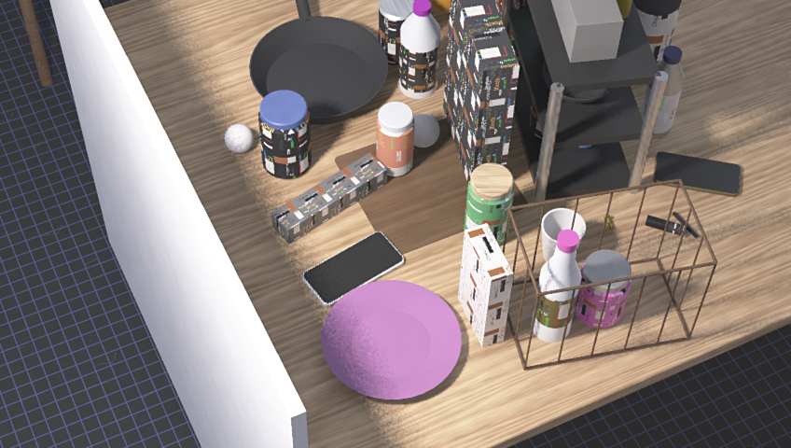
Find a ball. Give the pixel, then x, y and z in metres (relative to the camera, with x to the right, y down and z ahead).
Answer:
(425, 131), at (0.050, -0.154, 2.314)

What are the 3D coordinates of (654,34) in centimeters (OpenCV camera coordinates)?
(44.1, -32.4, 237.3)

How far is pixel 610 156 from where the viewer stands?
7.661ft

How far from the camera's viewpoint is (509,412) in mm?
2058

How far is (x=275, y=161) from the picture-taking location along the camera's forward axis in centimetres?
227.0

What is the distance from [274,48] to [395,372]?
2.247ft

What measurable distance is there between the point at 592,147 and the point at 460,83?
269 millimetres

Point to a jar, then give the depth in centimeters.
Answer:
(490, 199), 213.0 centimeters

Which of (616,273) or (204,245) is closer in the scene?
(204,245)

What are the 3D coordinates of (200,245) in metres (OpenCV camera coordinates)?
(-0.259, 0.029, 1.847)

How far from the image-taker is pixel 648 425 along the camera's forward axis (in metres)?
2.824

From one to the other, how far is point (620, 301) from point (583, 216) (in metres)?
0.225

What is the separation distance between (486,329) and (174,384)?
3.152ft

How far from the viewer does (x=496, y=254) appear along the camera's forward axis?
2.004 metres

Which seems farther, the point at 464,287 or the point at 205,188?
the point at 205,188

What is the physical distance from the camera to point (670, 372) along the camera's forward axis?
2122 mm

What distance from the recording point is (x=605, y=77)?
6.848 ft

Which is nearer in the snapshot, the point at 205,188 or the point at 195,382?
the point at 205,188

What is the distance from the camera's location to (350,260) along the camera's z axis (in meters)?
2.204
